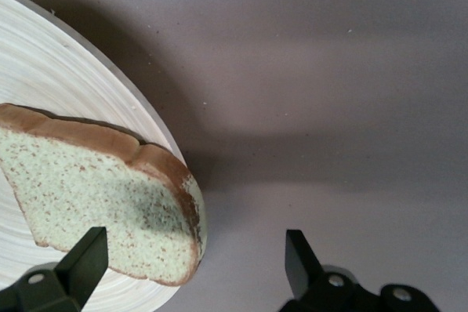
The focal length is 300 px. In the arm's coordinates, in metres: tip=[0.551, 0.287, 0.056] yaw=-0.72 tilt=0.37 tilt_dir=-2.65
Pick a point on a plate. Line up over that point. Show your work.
Plate: pixel (27, 59)
Spot straight below the gripper: (199, 234)
Gap right in the image ~ -0.091 m
Gap up in the image ~ 0.088 m
Image right, in the arm's axes = (cos(yaw), sin(yaw)) = (cos(-0.72), sin(-0.72)) = (0.752, -0.659)
Image up, in the arm's axes = (-sin(yaw), cos(yaw)) = (0.659, 0.752)
Move = gap right * image right + gap up * image up = -0.091 * (0.752, -0.659) + 0.088 * (0.659, 0.752) = (-0.010, 0.126) m
Target = tip + move = (0.551, 0.287) + (-0.010, 0.126) = (0.541, 0.413) m
Length of the move = sqrt((-0.010)**2 + 0.126**2) = 0.126 m
Already lined up (within 0.02 m)? 0.126 >= 0.02, so no
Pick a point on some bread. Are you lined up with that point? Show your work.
Bread: pixel (78, 176)
Spot straight below the gripper: (199, 234)
Gap right in the image ~ -0.071 m
Gap up in the image ~ 0.024 m
Image right, in the arm's axes = (cos(yaw), sin(yaw)) = (cos(-0.72), sin(-0.72)) = (0.752, -0.659)
Image up, in the arm's axes = (-sin(yaw), cos(yaw)) = (0.659, 0.752)
Move = gap right * image right + gap up * image up = -0.071 * (0.752, -0.659) + 0.024 * (0.659, 0.752) = (-0.038, 0.065) m
Target = tip + move = (0.551, 0.287) + (-0.038, 0.065) = (0.513, 0.352) m
Length of the move = sqrt((-0.038)**2 + 0.065**2) = 0.075 m
Lined up (within 0.02 m)? 0.075 >= 0.02, so no
